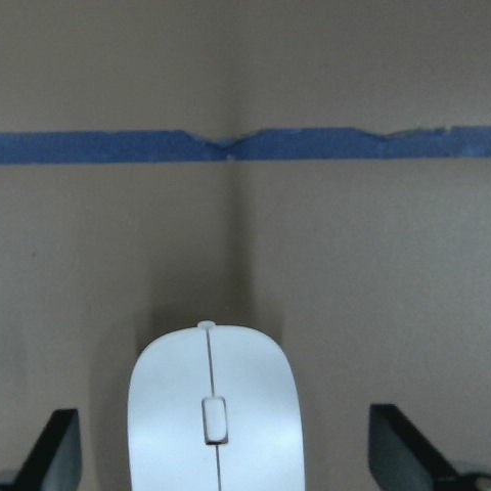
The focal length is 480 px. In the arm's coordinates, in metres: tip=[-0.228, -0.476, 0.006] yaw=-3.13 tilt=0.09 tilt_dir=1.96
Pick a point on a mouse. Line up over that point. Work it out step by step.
Mouse: pixel (214, 408)
Going straight down, the gripper lands at: (221, 416)
Error right in the picture: about -0.003 m
Error up in the picture: about 0.008 m
Picture right, in the arm's axes = (cos(yaw), sin(yaw)) = (cos(-3.13), sin(-3.13)) = (-1.000, -0.012)
Picture up, in the arm's axes = (-sin(yaw), cos(yaw)) = (0.012, -1.000)
Move = error right * picture right + error up * picture up = -0.003 * (-1.000, -0.012) + 0.008 * (0.012, -1.000) = (0.003, -0.008) m
Goal = tip + move = (-0.228, -0.476) + (0.003, -0.008) = (-0.225, -0.484) m
Distance to move = sqrt(0.003^2 + (-0.008)^2) = 0.009 m
Lined up already (within 0.02 m)? 0.009 < 0.02, so yes
